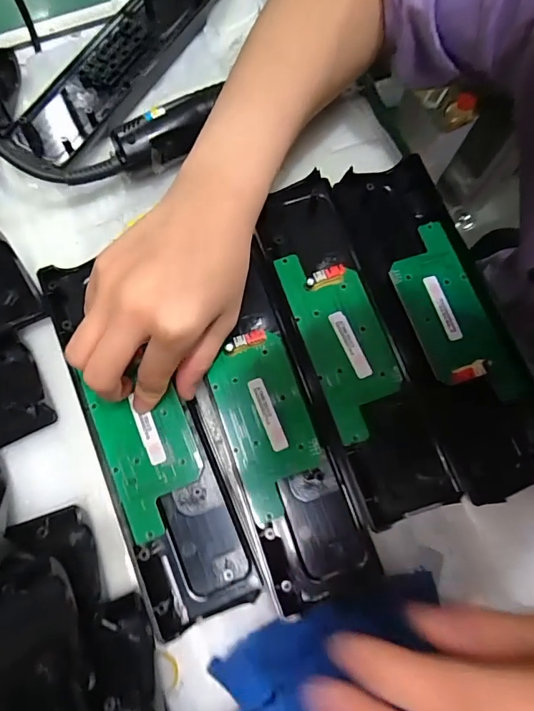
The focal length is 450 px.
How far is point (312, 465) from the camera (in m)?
0.290
